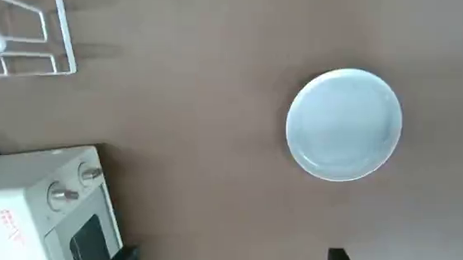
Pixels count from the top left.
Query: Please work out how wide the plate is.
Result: 18.4 centimeters
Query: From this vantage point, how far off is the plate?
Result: 52.4 centimeters
